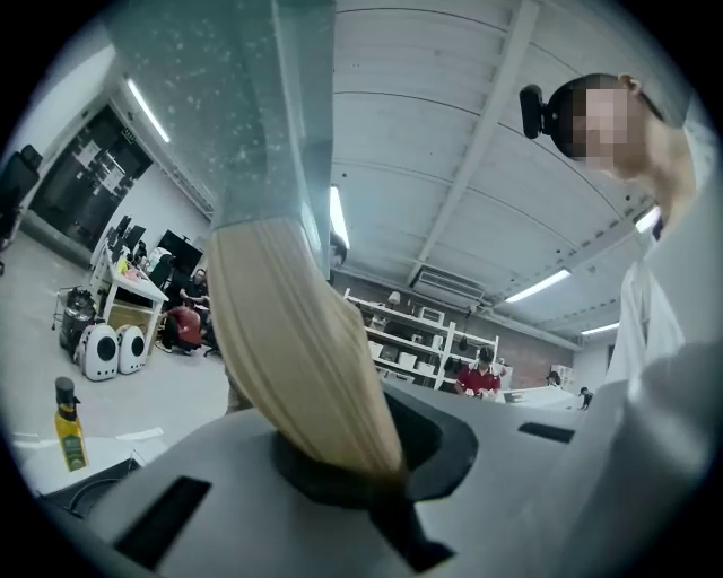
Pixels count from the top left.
Please tell me the depth of the spot at column 446, row 369 as seen from the camera. I need it in centimeters. A rough figure will do.
Answer: 256 centimetres.
Which object, the spot at column 441, row 336 or the spot at column 449, row 312, has more distance to the camera?
Answer: The spot at column 449, row 312.
how far apart the spot at column 441, row 336 and the spot at column 441, row 255
I need it in centimeters. A rough figure will do.
Answer: 140 centimetres.
Do you think the spot at column 351, row 218 or the spot at column 510, row 218 is closer to the camera?
Answer: The spot at column 510, row 218.
How far into the scene is the spot at column 409, row 247, counting from the camera (centimeters)? A rough figure will do.
Answer: 279 centimetres.
Find the distance between the spot at column 446, row 369 and the spot at column 351, row 218. I need it in centimeters. A rough figure will do.
Answer: 295 centimetres.
Depth estimate for the spot at column 441, row 255, please. I need it in centimeters. A rough figure will do.
Answer: 267 centimetres.
